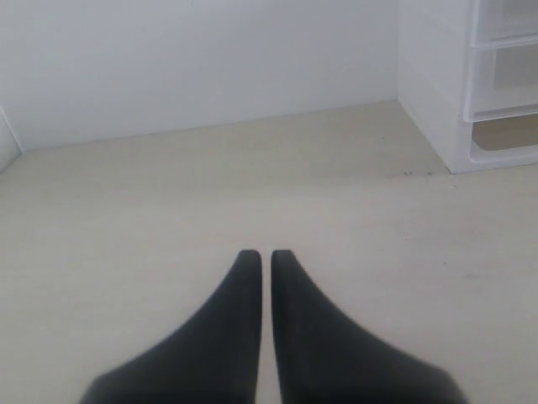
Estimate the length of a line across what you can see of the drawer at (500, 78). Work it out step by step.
Actual size ≈ 6.9 cm
Edges: (500, 47), (500, 117)
Apparent size = 117 − 47 = 70 px
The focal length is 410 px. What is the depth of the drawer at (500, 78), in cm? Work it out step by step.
Distance from the camera = focal length × actual size / apparent size = 410 × 6.9 / 70 = 40.4 cm
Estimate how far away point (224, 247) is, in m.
0.38
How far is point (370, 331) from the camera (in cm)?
28.4
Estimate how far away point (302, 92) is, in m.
0.60
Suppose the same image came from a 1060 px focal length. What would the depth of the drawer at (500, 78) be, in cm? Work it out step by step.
Distance from the camera = focal length × actual size / apparent size = 1060 × 6.9 / 70 = 104.5 cm
